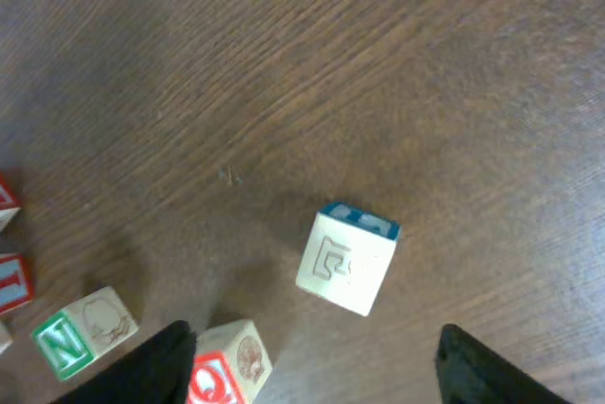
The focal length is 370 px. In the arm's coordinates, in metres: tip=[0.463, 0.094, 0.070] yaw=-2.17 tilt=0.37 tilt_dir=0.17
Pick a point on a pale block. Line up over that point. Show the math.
Pale block: pixel (353, 239)
Spot straight below the gripper: (345, 281)
Gap right in the picture: about 0.003 m
Gap up in the picture: about 0.017 m
Picture right, in the arm's axes = (cos(yaw), sin(yaw)) = (cos(-2.17), sin(-2.17)) = (-0.564, -0.826)
Picture up, in the arm's axes = (-sin(yaw), cos(yaw)) = (0.826, -0.564)
Move = gap right * picture right + gap up * picture up = 0.003 * (-0.564, -0.826) + 0.017 * (0.826, -0.564) = (0.012, -0.012) m
Target = tip + move = (0.463, 0.094) + (0.012, -0.012) = (0.475, 0.082) m
Length of the move = sqrt(0.012^2 + (-0.012)^2) = 0.017 m
Lined up before the move (within 0.02 m)? 0.017 < 0.02, so yes
